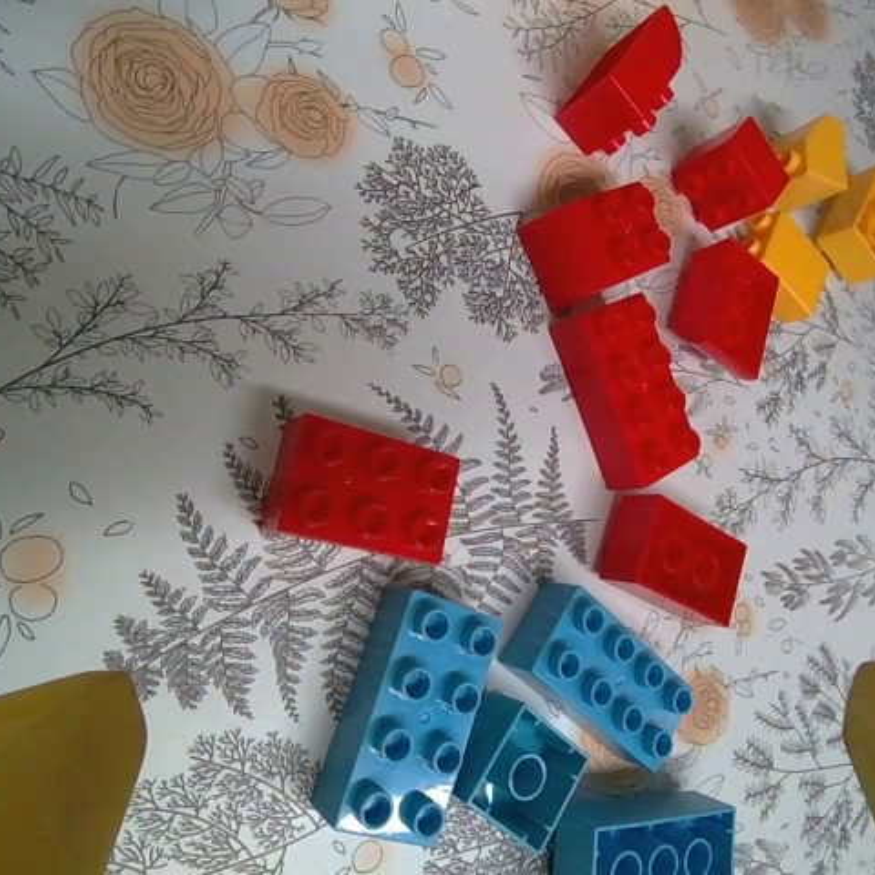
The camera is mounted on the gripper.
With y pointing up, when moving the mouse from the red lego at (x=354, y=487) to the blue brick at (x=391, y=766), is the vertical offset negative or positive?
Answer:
negative
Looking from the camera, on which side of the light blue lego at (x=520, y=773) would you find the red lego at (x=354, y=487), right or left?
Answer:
left
